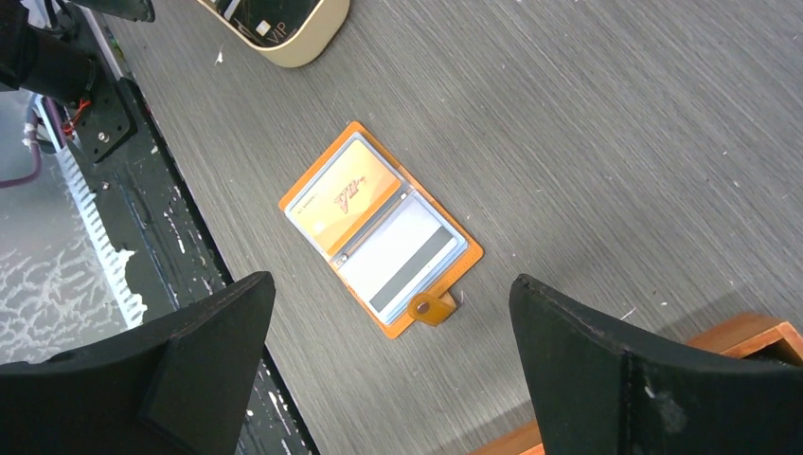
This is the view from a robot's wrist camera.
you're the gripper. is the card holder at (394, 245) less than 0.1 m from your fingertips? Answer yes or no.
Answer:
No.
